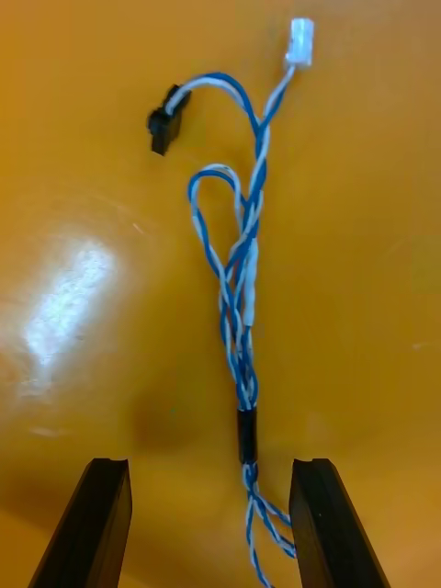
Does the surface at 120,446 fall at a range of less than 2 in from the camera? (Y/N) N
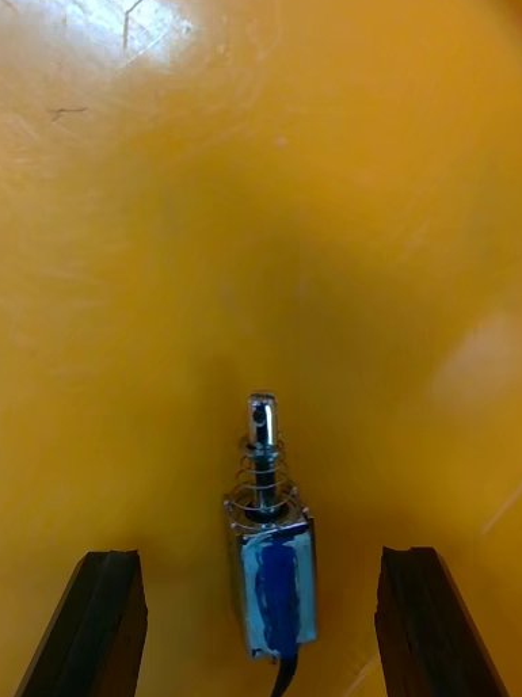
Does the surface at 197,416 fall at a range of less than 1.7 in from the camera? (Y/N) N
